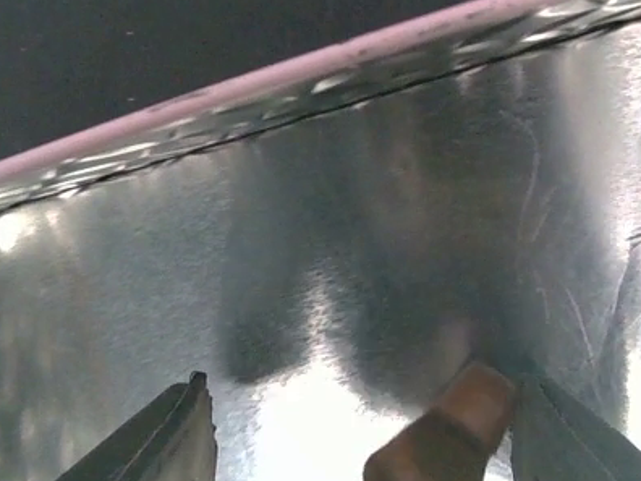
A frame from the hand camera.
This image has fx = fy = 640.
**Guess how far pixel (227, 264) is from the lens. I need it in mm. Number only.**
109

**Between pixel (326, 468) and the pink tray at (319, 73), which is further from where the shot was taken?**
pixel (326, 468)

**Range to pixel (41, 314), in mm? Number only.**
118

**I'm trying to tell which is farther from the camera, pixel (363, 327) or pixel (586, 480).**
pixel (363, 327)

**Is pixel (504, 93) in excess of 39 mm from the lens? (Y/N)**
Y

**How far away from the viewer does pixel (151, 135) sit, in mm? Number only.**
64

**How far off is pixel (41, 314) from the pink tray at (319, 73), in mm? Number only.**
84

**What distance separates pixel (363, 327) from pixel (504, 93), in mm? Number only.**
44

